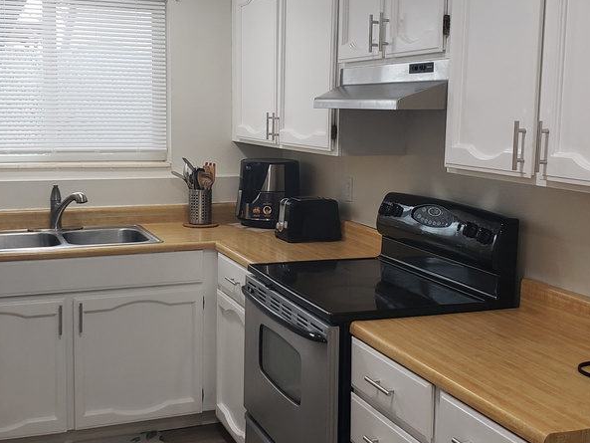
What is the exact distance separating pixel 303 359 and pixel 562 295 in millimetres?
761

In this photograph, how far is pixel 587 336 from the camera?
6.84 feet

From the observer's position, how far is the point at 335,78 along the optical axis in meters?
2.89

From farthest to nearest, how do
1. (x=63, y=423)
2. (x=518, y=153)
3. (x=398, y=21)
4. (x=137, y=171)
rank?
(x=137, y=171) → (x=63, y=423) → (x=398, y=21) → (x=518, y=153)

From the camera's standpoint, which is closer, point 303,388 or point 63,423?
point 303,388

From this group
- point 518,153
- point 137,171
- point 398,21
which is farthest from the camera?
point 137,171

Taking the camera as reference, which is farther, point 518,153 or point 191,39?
point 191,39

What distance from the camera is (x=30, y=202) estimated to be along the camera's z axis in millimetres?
3630

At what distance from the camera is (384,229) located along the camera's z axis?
9.55ft

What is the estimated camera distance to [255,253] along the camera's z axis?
309cm

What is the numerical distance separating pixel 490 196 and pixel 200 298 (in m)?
1.40

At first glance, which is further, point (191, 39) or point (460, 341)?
point (191, 39)

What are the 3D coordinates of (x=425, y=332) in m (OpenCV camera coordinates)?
(0.34, 0.29, 2.08)

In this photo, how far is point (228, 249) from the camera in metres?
3.20

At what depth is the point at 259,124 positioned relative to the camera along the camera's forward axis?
3623mm

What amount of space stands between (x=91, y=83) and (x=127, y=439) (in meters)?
1.68

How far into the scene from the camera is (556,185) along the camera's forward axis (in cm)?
188

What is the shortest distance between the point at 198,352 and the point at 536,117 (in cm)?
199

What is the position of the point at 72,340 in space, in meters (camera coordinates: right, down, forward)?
(-0.92, 0.49, 3.21)

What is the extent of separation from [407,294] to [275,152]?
182 centimetres

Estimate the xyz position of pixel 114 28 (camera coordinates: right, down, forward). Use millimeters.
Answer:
(-877, -940, 3752)

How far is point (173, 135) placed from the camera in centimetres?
389

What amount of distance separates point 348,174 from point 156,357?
1165mm
